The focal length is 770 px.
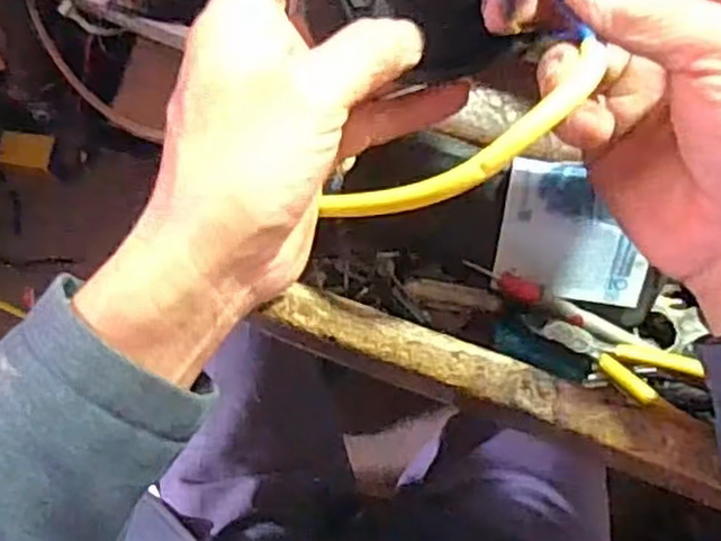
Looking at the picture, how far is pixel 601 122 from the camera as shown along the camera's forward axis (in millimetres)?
281

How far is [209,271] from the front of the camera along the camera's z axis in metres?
0.247

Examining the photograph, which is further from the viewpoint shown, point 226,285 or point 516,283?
point 516,283

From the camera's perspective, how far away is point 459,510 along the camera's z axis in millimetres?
533

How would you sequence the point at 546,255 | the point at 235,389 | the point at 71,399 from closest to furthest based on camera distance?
1. the point at 71,399
2. the point at 546,255
3. the point at 235,389

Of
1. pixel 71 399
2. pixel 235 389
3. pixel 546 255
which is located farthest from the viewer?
pixel 235 389

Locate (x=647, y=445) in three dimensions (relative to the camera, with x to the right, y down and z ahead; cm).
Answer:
(11.2, 7.0, 33.1)

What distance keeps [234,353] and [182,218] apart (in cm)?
27.8

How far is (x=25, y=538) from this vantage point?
0.838 ft

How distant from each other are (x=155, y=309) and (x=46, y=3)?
74.4cm

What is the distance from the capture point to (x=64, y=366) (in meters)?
0.247

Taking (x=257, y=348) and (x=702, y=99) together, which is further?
(x=257, y=348)

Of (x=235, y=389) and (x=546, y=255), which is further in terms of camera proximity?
(x=235, y=389)

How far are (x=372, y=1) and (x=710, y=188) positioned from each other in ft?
0.429

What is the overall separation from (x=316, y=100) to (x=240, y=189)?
0.123 ft

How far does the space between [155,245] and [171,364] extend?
1.82 inches

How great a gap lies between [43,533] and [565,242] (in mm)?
273

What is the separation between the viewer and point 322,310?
325mm

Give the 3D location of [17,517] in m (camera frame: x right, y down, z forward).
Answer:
(-0.120, 0.087, 0.252)

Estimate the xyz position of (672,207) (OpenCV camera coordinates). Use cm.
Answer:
(10.6, -2.2, 29.1)

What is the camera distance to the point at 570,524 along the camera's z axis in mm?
532

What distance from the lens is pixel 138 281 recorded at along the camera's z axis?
9.68 inches

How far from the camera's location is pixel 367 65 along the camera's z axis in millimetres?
262
